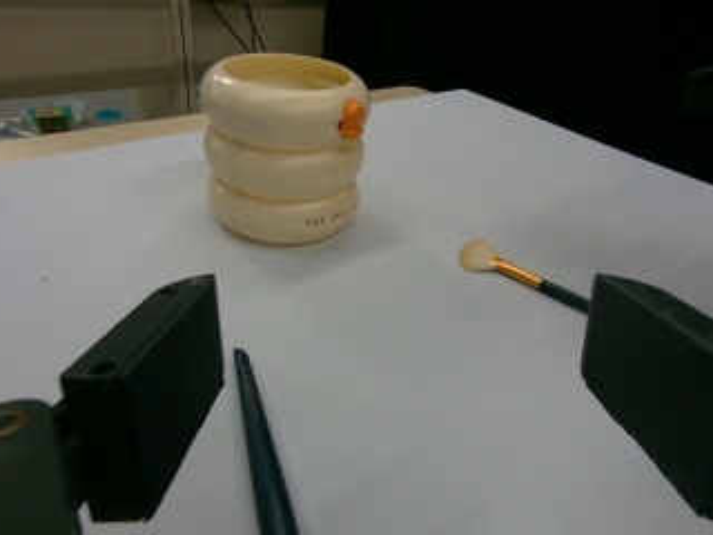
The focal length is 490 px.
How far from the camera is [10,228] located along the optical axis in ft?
0.988

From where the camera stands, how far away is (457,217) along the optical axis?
14.71 inches

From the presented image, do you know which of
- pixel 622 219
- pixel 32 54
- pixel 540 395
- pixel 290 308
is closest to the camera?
pixel 540 395

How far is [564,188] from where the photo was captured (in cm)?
43.9

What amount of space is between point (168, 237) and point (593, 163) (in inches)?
16.42

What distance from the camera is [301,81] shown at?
1.091ft

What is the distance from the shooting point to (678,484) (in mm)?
75

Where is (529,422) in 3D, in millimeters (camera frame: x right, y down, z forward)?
(80, 72, 222)

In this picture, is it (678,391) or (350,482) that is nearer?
(678,391)

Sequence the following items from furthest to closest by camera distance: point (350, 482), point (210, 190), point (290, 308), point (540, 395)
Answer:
point (210, 190)
point (290, 308)
point (540, 395)
point (350, 482)

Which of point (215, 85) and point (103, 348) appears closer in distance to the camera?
point (103, 348)

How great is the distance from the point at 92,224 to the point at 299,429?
208 mm

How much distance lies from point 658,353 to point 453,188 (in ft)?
1.145

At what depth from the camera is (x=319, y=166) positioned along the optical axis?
28.6 cm

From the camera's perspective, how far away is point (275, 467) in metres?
0.186

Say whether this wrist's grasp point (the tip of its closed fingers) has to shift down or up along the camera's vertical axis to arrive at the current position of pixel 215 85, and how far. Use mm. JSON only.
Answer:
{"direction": "up", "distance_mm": 110}

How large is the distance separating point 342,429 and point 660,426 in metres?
0.149

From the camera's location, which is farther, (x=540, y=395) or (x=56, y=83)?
(x=56, y=83)

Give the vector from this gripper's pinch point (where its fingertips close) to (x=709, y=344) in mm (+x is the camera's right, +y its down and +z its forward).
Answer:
(41, 4, -43)

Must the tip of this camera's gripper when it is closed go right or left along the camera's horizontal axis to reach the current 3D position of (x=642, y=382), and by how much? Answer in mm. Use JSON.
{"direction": "right", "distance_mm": 38}

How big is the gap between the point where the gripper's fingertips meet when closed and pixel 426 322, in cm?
16.3

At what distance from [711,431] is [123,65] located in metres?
1.777

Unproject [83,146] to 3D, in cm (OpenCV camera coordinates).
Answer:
(-25.5, -11.4, 45.4)

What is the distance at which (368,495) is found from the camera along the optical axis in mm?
186

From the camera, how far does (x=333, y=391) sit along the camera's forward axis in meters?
0.226

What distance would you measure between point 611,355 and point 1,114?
98.08 inches

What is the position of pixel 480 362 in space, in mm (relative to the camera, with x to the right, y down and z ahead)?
(65, 49, 251)
